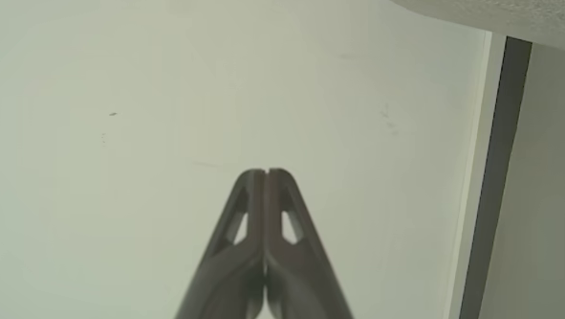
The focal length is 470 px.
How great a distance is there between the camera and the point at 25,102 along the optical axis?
599 mm

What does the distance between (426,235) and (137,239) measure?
0.460m

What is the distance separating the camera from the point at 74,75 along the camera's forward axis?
0.593m

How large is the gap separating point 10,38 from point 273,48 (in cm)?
32.5

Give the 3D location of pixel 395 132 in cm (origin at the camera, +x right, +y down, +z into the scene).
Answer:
(16.3, -3.9, 67.2)

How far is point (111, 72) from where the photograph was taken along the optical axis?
23.54 inches

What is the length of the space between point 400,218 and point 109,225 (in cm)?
44.8

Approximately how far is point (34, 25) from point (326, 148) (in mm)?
409

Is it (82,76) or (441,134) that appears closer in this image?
(82,76)

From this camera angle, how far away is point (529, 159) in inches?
26.51

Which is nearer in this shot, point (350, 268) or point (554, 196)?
point (554, 196)

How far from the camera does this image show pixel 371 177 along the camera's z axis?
27.51 inches

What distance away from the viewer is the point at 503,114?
668mm

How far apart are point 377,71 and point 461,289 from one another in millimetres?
424

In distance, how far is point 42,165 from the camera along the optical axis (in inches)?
25.02

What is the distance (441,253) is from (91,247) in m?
0.562

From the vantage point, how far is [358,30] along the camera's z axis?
1.992 ft

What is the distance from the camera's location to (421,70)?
638 mm

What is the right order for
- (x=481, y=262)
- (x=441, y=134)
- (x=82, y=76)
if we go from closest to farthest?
(x=82, y=76)
(x=441, y=134)
(x=481, y=262)

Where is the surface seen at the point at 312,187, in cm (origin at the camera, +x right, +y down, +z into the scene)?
(4.4, 4.2, 69.3)

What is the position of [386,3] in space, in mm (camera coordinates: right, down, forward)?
(133, -200, 596)

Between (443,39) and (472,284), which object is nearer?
(443,39)

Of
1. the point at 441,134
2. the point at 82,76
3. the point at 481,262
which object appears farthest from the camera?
the point at 481,262
